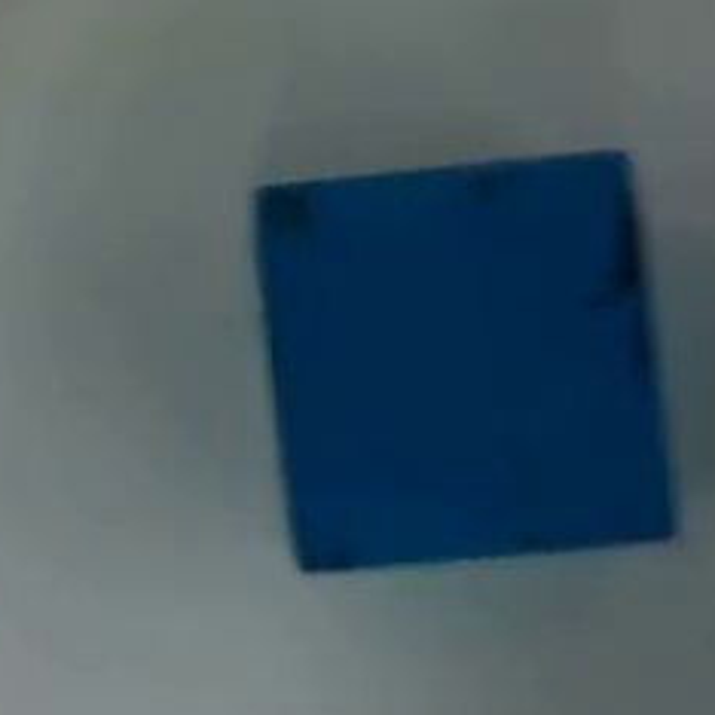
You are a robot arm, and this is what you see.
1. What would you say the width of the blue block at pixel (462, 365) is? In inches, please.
1.9 inches
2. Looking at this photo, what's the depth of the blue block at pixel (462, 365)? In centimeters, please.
23.2 centimeters
